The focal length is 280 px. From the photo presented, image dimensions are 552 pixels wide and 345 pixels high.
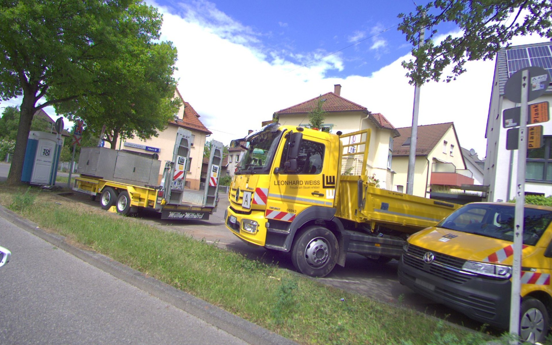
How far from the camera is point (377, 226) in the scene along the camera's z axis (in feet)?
21.6

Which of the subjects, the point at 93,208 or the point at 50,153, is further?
the point at 50,153

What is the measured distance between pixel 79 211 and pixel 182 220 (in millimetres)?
3223

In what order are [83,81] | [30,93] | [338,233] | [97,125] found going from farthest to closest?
[97,125] → [30,93] → [83,81] → [338,233]

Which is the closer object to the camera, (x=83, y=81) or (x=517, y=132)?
(x=517, y=132)

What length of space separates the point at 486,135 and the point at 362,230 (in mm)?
22572

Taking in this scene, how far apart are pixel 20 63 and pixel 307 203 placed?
11.5 m

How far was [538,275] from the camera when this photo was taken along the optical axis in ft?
11.9

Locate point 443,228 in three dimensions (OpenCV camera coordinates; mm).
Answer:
(2911, 821, 4963)

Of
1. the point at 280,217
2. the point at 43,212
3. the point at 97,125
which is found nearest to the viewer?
the point at 280,217

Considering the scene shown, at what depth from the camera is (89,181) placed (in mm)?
10143

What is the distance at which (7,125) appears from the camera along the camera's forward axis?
4231 centimetres

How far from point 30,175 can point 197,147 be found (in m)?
26.5

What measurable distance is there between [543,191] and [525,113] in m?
14.7

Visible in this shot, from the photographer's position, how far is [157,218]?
9.70 metres

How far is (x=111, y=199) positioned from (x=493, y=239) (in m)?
9.96

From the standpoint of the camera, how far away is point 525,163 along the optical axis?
3.19m

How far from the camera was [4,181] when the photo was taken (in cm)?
1259

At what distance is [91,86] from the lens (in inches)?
459

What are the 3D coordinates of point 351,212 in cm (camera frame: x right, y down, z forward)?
(157, 65, 600)

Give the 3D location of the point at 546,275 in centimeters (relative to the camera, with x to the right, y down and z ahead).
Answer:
(350, 119, 369)

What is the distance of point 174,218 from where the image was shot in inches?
344

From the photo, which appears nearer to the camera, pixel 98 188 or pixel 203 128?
pixel 98 188
